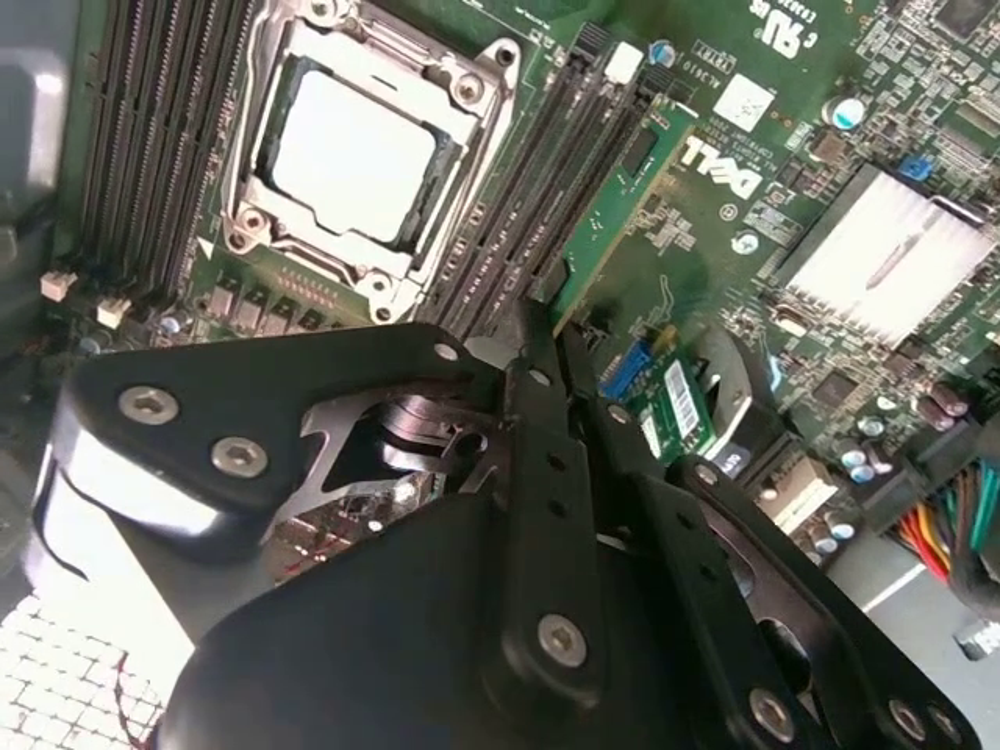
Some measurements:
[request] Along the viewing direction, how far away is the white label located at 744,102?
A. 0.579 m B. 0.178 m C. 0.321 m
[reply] B
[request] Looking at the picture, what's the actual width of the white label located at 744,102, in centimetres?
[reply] 1.3 cm
